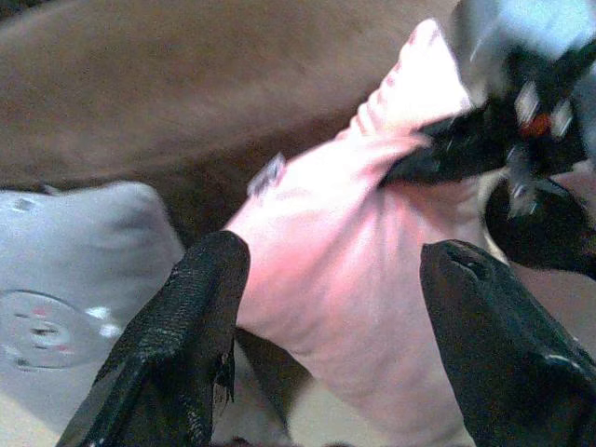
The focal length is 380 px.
<question>Of the surface at (429, 245) and the surface at (285, 294), which one is farther from the camera?
[A] the surface at (285, 294)
[B] the surface at (429, 245)</question>
<answer>A</answer>
<question>Which is nearer in depth, the surface at (58, 288) or the surface at (295, 32)?
[A] the surface at (58, 288)
[B] the surface at (295, 32)</question>
<answer>A</answer>
<question>how far away is the surface at (335, 240) from the camera in this shot
[A] 12 cm
[B] 8 cm
[C] 18 cm
[D] 27 cm</question>
<answer>D</answer>
<question>What's the depth to the surface at (347, 201)?
[A] 15 cm
[B] 26 cm</question>
<answer>B</answer>
<question>Work out how far the surface at (279, 248) is from the camera's viewpoint.
[A] 7 cm
[B] 24 cm
[C] 13 cm
[D] 4 cm</question>
<answer>B</answer>
<question>How far off is the surface at (335, 240) from the surface at (429, 245)?
[A] 8 cm
[B] 16 cm</question>
<answer>B</answer>
<question>How far are the surface at (347, 201) and the surface at (279, 248) from each other?
[A] 3 cm
[B] 12 cm
[C] 6 cm
[D] 1 cm</question>
<answer>C</answer>
